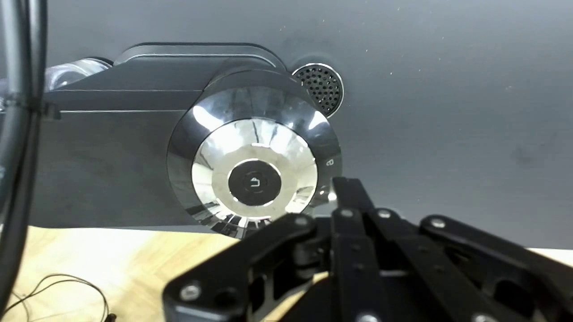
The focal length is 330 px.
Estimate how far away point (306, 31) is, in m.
0.494
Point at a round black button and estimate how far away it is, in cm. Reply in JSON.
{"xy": [253, 178], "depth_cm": 24.6}
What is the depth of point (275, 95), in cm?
23.4
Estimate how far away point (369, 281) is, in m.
0.083
